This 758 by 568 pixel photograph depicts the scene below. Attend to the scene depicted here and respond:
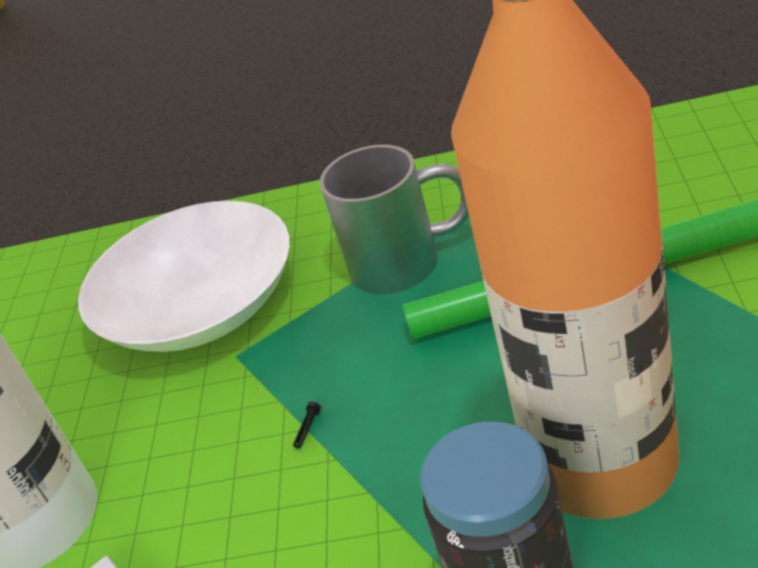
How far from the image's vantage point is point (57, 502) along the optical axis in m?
0.632

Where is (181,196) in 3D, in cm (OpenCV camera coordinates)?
(-41.9, -18.6, 220.0)

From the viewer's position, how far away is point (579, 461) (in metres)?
0.543

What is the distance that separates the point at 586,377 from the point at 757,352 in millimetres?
189

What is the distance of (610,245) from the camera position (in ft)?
1.491

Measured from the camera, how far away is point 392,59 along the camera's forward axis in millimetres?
2455

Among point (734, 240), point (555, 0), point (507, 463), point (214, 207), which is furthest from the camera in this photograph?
point (214, 207)

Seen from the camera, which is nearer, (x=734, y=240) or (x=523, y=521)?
(x=523, y=521)

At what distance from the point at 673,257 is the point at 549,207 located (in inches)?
11.63

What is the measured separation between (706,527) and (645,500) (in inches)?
1.34

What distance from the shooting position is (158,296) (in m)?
0.823

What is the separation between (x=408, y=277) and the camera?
0.757 m

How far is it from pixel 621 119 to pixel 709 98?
0.475 meters

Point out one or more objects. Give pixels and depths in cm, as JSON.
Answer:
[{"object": "bolt", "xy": [306, 423], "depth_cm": 67.1}, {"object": "jar", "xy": [493, 500], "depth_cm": 47.5}]

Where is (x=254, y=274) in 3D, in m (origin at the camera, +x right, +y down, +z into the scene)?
(-0.098, -0.008, 0.813)

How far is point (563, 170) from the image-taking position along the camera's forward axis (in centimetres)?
42.6

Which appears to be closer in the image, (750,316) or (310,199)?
(750,316)

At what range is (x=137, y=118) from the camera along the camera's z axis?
8.299 ft
